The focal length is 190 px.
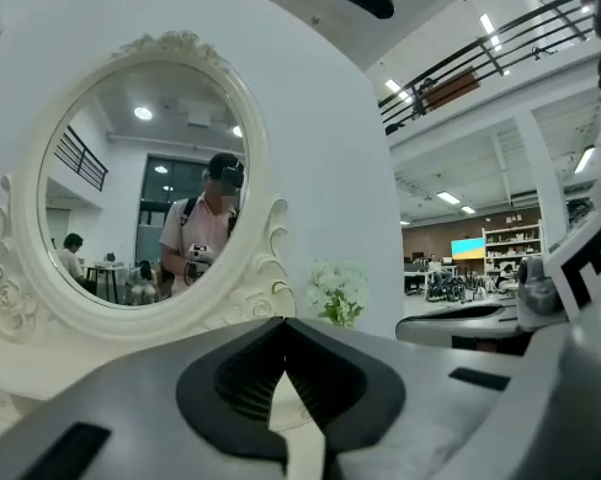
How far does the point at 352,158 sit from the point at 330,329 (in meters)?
0.58

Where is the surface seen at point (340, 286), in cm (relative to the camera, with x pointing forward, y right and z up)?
(35.6, 7.8, -9.0)

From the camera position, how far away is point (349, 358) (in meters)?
0.07

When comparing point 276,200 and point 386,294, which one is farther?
point 386,294

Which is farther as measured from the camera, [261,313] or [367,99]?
[367,99]

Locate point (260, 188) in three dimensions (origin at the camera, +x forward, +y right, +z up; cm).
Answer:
(36.4, -8.1, 10.5)

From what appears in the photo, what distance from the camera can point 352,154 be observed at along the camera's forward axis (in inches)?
22.04

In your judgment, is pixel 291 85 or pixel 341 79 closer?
pixel 291 85

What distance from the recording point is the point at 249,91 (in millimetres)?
365

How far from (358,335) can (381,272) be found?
0.53 m

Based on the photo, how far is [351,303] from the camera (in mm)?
341

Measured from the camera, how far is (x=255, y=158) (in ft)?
1.21

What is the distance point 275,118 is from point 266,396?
0.52 metres

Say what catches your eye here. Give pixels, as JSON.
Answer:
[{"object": "lit screen", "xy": [466, 248]}]

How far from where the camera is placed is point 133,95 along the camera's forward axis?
0.854ft

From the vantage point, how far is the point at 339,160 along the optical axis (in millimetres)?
520

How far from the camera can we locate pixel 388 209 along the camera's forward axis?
63.6 cm

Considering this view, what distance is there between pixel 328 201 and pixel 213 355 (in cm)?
45.0
